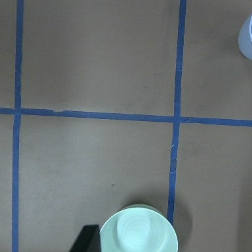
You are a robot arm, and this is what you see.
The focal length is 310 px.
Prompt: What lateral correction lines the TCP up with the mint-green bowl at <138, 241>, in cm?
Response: 6.4 centimetres left

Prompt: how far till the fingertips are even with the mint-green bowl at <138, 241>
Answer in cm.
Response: ~31.1 centimetres

